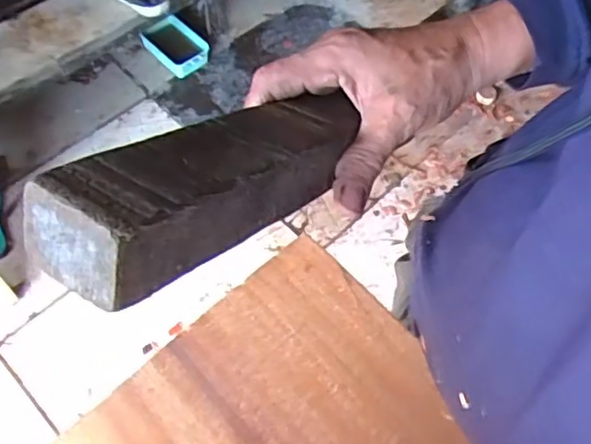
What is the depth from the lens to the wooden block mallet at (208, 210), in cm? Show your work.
Edges: (23, 240), (358, 129)
True size across the line of sight ~ 17.6 cm
Size in the image = sqrt((358 - 23)**2 + (240 - 129)**2) = 353 px
Focal length ~ 630 px
Depth = focal length * true size / size in the image = 630 * 17.6 / 353 = 31.4 cm
